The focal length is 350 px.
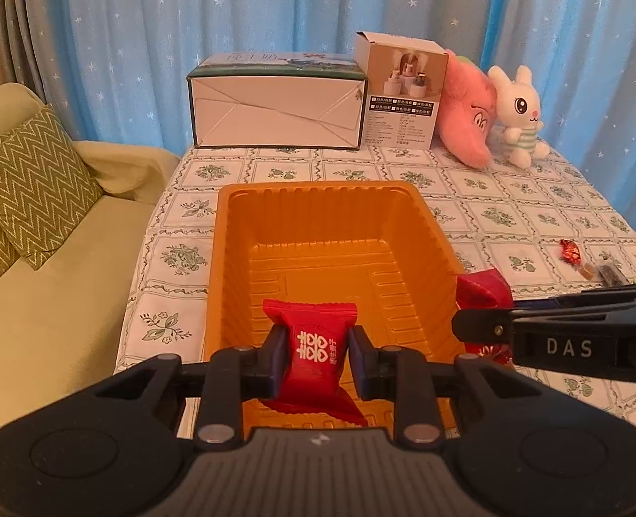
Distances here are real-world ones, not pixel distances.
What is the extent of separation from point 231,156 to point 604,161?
1.023m

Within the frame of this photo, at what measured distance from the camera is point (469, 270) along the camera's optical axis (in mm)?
386

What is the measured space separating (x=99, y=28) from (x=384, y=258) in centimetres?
109.8

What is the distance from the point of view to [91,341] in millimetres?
648

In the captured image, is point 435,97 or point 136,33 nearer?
point 435,97

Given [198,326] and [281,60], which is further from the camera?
[281,60]

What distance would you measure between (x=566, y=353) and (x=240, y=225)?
321mm

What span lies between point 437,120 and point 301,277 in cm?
42.5

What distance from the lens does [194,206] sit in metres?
0.429

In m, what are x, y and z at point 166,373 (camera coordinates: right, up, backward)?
(-0.040, -0.031, -0.084)

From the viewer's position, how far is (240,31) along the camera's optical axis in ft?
2.405

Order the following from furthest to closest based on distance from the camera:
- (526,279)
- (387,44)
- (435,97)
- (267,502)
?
(435,97) > (387,44) > (526,279) > (267,502)

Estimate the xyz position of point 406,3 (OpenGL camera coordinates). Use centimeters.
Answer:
(20.4, 58.7, -63.6)

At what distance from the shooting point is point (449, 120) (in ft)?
1.838

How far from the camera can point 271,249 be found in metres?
0.388

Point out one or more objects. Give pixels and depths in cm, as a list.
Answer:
- red snack packet (312, 345): 14.0 cm
- orange tray (333, 242): 40.3 cm

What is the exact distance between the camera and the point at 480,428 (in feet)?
0.193

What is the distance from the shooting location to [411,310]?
1.118 feet
